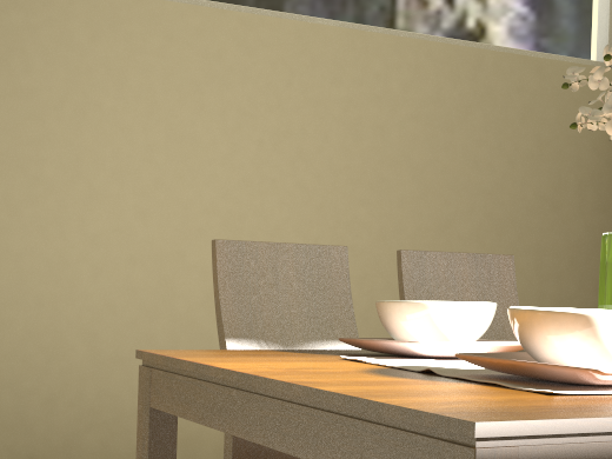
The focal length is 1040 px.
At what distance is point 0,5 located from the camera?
4461 mm

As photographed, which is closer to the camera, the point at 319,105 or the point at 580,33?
the point at 319,105

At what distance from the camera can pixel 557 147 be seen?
6.02 m

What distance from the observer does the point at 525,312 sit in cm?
155

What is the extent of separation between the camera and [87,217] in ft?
15.2

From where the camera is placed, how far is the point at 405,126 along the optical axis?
5.51m

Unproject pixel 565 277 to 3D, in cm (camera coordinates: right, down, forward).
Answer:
(145, 27, 603)

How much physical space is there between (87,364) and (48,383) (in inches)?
7.7

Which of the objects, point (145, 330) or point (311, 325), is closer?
point (311, 325)

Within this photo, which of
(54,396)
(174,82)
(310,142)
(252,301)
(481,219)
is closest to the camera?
(252,301)

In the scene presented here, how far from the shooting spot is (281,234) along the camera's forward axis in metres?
5.12

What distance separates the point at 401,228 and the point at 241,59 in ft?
4.01

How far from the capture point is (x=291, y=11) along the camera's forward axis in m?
5.31

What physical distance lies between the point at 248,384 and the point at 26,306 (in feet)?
10.3

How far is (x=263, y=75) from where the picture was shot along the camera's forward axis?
5094mm

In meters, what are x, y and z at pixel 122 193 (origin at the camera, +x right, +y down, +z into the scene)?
(-0.83, -0.16, 4.72)

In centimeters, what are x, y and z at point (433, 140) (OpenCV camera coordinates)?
(66, -46, 559)

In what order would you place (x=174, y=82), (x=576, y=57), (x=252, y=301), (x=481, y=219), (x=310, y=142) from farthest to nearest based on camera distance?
(x=576, y=57), (x=481, y=219), (x=310, y=142), (x=174, y=82), (x=252, y=301)

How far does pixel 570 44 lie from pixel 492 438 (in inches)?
214

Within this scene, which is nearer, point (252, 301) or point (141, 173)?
point (252, 301)

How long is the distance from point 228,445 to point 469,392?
88 cm

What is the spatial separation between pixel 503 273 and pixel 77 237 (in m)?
2.40

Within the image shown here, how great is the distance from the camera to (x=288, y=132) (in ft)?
16.9
